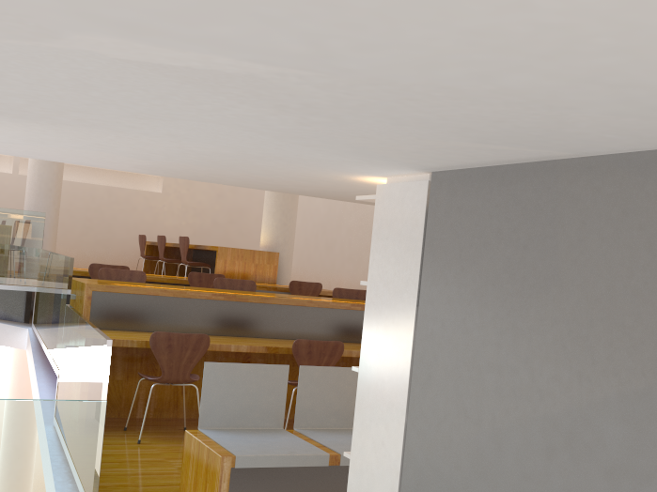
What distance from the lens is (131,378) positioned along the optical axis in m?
5.78

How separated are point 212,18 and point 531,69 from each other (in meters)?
0.52

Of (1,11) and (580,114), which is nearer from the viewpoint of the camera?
(1,11)

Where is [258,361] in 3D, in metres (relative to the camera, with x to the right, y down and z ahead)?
(-0.53, 0.86, 6.22)

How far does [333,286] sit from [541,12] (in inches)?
443

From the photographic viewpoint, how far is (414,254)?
287 cm

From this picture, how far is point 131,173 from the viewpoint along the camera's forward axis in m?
12.8

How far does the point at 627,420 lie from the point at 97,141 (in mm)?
1908

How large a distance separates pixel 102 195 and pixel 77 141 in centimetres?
984

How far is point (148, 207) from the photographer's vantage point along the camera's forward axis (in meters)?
12.7

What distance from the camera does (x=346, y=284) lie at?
11.9 m

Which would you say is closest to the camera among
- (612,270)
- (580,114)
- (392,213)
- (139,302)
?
(580,114)

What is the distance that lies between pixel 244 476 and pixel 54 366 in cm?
232

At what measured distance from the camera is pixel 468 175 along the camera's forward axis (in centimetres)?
264

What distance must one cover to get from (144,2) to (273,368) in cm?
318

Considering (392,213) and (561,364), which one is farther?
(392,213)

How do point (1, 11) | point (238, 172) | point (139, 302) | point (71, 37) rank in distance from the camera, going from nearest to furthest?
point (1, 11)
point (71, 37)
point (238, 172)
point (139, 302)

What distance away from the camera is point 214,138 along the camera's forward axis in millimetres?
2520

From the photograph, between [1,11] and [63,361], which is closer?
[1,11]

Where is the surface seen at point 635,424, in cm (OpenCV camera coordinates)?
(72, 42, 197)

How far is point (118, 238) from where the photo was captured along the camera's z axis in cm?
1254

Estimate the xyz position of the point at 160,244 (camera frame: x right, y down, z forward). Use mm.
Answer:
(-2181, -18, 10750)

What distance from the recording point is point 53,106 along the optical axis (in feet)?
7.23
